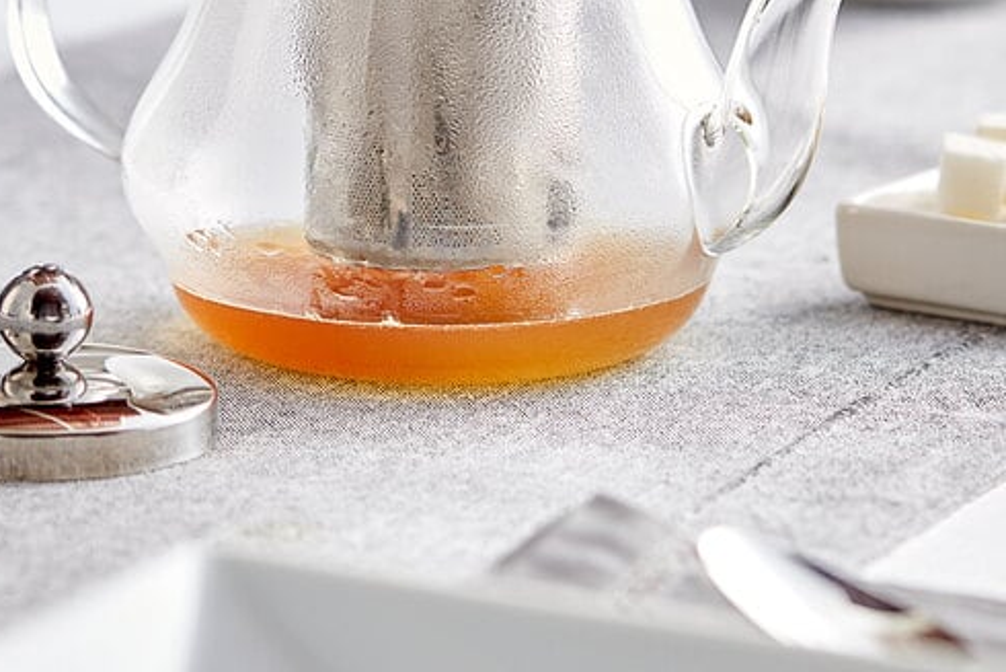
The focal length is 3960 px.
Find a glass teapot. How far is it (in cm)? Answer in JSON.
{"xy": [452, 101], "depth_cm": 75.8}
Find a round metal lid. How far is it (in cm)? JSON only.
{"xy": [42, 399], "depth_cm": 74.7}
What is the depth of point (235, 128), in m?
0.78
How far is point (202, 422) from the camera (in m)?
0.74
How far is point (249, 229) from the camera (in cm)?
77.5
